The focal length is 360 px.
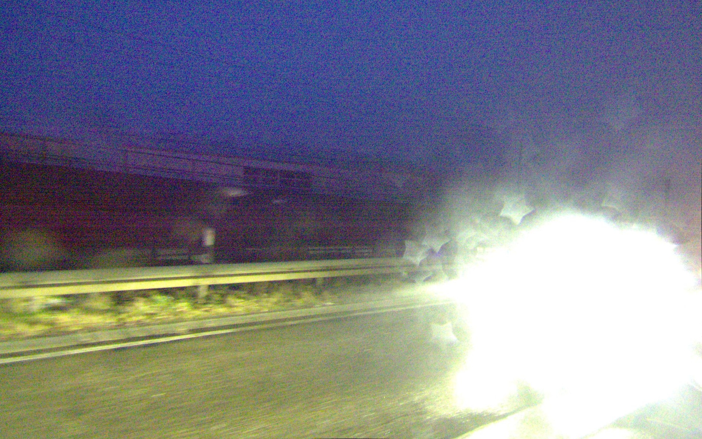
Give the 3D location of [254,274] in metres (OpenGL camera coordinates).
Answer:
(-1.56, -0.79, -5.68)

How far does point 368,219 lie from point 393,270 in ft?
46.4

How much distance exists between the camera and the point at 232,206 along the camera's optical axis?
685 inches

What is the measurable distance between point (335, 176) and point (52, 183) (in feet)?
54.1

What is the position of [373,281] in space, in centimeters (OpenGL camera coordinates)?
(40, -115, -731)

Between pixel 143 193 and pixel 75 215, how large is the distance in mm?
8399

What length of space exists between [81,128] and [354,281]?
20.0 metres

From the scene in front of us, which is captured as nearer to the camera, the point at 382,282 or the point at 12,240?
the point at 382,282

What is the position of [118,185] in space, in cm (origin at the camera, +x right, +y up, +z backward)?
(-912, 137, -1397)

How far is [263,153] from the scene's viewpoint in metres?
24.0

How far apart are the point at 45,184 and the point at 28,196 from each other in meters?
2.13

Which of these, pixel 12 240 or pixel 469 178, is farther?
pixel 469 178

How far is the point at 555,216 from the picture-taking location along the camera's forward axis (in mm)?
28328

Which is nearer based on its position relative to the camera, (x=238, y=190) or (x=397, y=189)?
(x=238, y=190)

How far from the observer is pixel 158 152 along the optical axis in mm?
21110

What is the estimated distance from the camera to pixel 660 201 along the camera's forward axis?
78.9 ft

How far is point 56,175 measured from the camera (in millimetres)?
13022

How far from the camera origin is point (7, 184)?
42.6 ft

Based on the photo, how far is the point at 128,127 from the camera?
66.2 feet

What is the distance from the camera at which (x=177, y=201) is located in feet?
53.2

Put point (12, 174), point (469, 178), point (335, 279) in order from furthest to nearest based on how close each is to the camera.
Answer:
point (469, 178) → point (12, 174) → point (335, 279)

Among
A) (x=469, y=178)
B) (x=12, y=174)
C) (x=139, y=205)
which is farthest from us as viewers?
(x=469, y=178)

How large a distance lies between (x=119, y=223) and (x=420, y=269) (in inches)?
744
